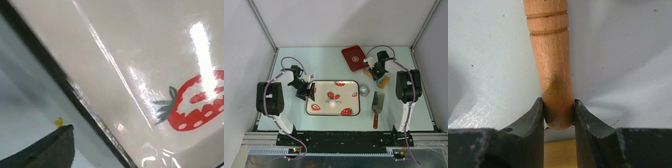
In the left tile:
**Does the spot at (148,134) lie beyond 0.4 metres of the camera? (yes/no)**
No.

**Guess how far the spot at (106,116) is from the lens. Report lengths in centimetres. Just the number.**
17.6

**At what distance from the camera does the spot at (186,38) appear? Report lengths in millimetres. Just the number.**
163

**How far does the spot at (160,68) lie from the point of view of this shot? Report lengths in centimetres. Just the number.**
16.9

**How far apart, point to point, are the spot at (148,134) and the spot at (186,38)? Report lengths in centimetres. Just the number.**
6.6

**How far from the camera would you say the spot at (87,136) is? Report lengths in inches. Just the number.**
7.1

